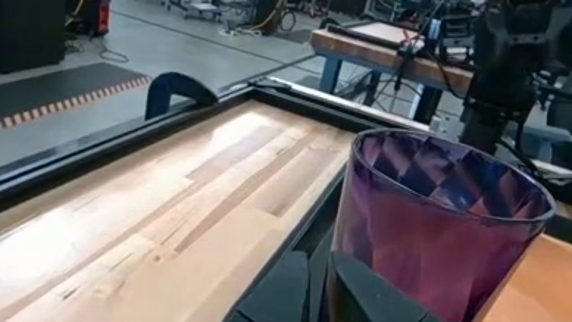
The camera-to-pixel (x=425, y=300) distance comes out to 194mm.
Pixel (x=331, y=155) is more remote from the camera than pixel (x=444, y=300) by 464mm.
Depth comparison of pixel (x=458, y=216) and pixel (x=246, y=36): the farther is pixel (x=246, y=36).
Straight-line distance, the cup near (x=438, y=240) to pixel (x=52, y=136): 2584mm.
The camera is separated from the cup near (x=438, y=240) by 184mm.
